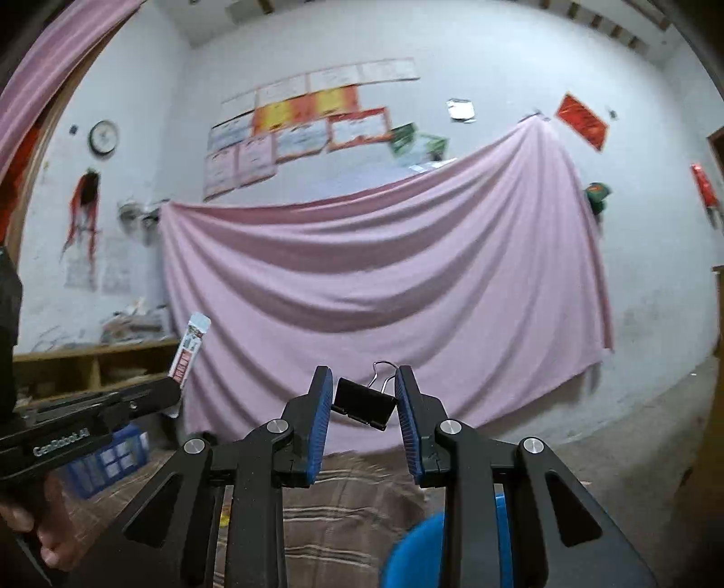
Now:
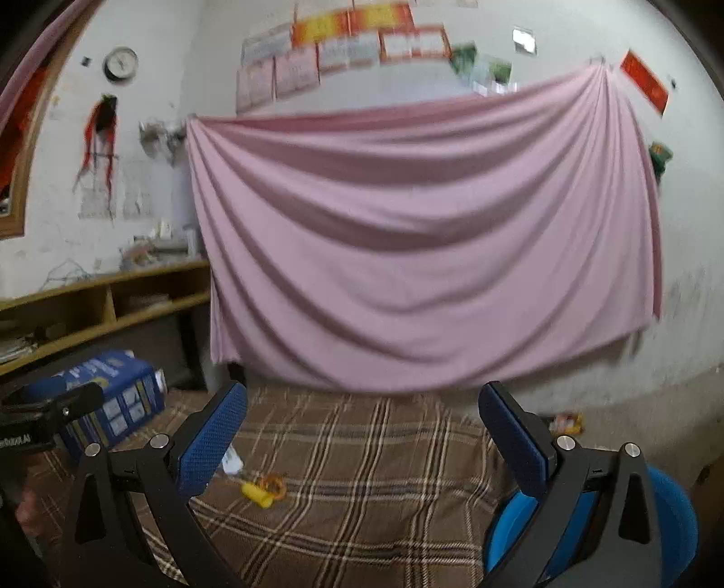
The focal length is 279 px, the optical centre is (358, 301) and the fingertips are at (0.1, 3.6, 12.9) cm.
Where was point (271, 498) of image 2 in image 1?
[227, 520]
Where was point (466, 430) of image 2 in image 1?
[368, 476]
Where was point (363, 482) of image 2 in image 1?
[290, 509]
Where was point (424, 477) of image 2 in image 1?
[329, 506]
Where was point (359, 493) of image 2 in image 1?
[286, 516]
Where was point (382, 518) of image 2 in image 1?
[300, 531]
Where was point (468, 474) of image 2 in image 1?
[365, 505]
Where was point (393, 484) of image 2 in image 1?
[309, 510]
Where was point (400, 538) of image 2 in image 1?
[309, 543]
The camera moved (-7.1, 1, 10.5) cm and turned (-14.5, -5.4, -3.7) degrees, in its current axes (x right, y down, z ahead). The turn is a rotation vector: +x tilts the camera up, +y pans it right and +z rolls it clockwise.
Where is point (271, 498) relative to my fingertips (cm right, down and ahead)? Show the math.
In image 1: (227, 520)
Lens distortion: too large to triangulate
Depth by eye ≈ 19.3 cm
Right of the camera ≈ -7.8 cm
Down from the camera ≈ 17.4 cm
From the fingertips = (right, down, depth) - fingertips = (-7.8, 17.4, 19.3) - (0.1, 3.6, 12.9) = (-7.9, 13.8, 6.4) cm
Would closing now pinch that exact spot? no
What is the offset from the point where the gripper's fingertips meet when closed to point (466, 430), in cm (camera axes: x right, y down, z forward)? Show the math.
In image 1: (368, 476)
Lens distortion: too large to triangulate
Depth by eye ≈ 23.6 cm
Right of the camera ≈ 10.4 cm
Down from the camera ≈ 12.5 cm
From the fingertips = (right, down, depth) - fingertips = (10.4, 12.5, 23.6) - (0.1, 3.6, 12.9) = (10.3, 8.9, 10.7) cm
Would closing now pinch that exact spot? no
